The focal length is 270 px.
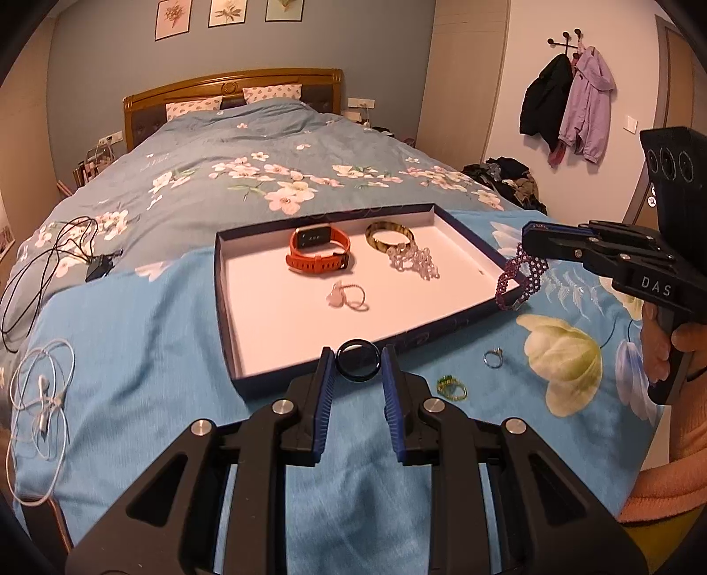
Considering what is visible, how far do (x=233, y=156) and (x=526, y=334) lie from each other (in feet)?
2.869

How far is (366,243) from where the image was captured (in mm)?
329

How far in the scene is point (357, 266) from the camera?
291 millimetres

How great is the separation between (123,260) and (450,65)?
260.7cm

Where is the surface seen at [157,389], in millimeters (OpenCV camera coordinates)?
(-152, 80, 155)

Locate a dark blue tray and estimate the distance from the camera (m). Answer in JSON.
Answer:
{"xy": [465, 315], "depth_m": 0.221}

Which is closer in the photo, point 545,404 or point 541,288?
point 545,404

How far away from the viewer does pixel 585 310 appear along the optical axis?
0.274 metres

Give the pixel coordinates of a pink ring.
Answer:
[346,300]

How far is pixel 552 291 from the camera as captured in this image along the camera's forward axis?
300mm

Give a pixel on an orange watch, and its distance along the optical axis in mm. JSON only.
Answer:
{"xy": [318, 256], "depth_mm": 266}

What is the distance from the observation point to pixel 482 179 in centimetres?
156.3

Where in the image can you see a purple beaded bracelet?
[519,278]

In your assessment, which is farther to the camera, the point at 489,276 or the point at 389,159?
the point at 389,159

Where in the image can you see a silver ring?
[493,357]

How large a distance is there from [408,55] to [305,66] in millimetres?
979

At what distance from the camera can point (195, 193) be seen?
0.493m

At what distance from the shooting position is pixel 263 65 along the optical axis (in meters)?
1.506

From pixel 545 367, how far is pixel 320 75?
2.341 metres

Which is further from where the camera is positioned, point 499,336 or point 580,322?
point 580,322

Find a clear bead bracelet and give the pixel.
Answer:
[413,261]

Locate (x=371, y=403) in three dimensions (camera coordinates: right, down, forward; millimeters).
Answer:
(11, 83, 178)

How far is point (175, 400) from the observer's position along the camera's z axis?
0.503 feet
